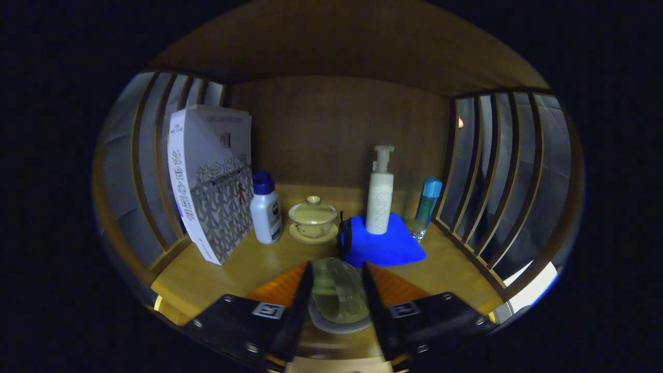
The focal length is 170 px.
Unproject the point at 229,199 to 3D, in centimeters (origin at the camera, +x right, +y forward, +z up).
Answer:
(-16.9, 23.0, -1.1)

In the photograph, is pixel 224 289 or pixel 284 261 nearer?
pixel 224 289

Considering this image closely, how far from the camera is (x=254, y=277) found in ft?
0.625

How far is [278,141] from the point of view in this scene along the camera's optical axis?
0.321 metres

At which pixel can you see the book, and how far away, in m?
[212,181], 0.184 m

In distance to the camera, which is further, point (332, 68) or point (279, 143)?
point (279, 143)

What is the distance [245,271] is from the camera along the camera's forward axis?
0.197 meters

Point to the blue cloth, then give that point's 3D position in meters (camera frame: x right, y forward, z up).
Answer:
[386,243], at (0.083, 0.263, -0.096)

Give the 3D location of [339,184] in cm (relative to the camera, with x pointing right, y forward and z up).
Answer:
(0.6, 35.9, 2.1)

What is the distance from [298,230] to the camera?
10.73 inches

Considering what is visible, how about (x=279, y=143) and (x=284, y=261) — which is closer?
(x=284, y=261)

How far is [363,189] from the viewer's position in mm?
362

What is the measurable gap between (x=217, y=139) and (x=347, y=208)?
0.983 ft

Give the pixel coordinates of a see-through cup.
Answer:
(339,295)

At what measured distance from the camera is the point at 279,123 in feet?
1.007

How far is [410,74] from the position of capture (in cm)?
21.6

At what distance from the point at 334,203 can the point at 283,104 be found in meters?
0.270

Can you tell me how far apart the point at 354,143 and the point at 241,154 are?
21.7 cm

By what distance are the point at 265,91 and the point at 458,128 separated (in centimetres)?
42.6

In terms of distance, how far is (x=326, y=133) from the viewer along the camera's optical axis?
0.319 meters
